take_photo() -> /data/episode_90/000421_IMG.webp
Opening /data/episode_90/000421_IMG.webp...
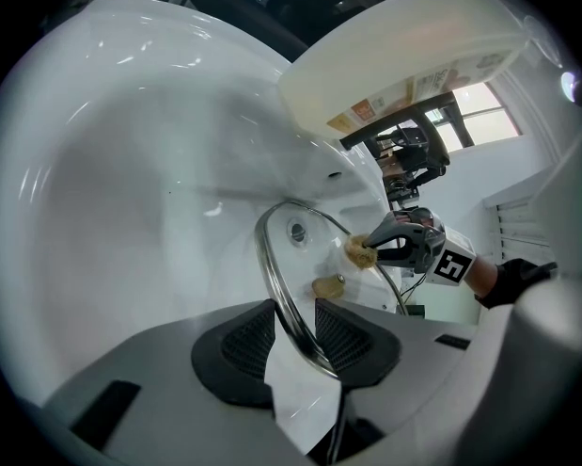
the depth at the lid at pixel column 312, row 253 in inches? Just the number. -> 10.8
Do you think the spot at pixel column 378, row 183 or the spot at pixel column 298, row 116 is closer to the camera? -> spot at pixel column 298, row 116
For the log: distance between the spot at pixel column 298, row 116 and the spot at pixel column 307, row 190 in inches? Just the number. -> 5.3
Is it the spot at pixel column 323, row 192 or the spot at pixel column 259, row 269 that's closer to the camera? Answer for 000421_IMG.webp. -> spot at pixel column 259, row 269
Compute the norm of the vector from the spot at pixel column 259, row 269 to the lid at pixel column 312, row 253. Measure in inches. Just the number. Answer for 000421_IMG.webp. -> 4.8
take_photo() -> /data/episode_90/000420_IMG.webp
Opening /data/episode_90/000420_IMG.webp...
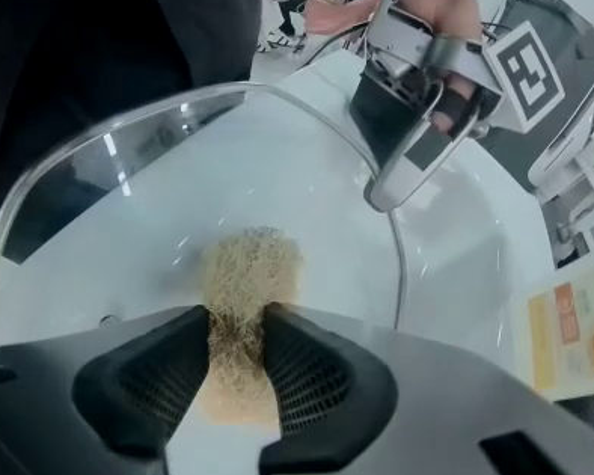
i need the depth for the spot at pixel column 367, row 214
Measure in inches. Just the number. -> 12.0
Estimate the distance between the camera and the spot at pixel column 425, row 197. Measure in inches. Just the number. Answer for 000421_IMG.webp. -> 90.4
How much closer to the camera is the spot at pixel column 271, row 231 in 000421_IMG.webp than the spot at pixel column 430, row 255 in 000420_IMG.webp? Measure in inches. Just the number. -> 3.5
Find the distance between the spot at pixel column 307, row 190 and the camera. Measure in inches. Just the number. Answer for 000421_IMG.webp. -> 9.0
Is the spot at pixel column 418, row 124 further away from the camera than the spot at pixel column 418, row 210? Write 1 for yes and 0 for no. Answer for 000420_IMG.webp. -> 0
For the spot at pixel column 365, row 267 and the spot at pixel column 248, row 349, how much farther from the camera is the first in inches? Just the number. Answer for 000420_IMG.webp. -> 7.1
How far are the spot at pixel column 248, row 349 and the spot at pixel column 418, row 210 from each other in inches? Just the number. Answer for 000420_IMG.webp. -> 11.1
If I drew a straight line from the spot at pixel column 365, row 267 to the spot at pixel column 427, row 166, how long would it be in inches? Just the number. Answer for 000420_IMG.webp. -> 6.2
